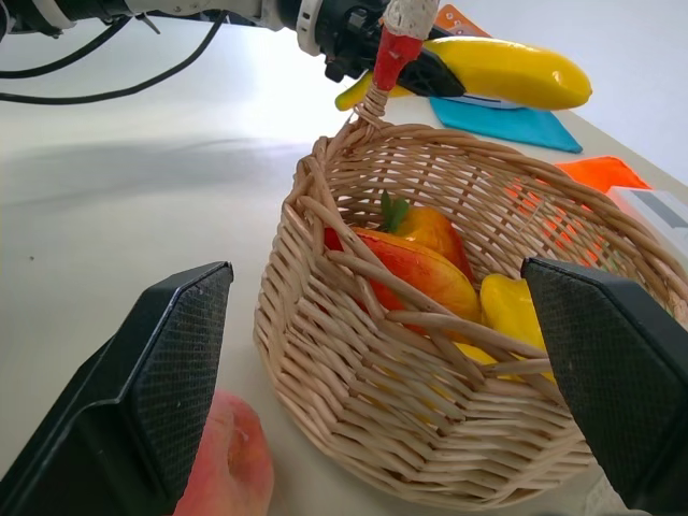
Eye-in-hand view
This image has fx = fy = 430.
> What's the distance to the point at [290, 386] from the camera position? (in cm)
The point at [290, 386] sits 19 cm from the camera.
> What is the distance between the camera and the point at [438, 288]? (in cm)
From the lens, the point at [438, 288] is about 22 cm away.
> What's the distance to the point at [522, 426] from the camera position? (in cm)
The range from the camera to the point at [522, 426] is 14 cm.
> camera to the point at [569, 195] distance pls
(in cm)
From where the picture was taken, the point at [569, 195] is about 25 cm away.
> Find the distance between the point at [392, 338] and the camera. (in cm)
From the lens, the point at [392, 338] is about 14 cm away.
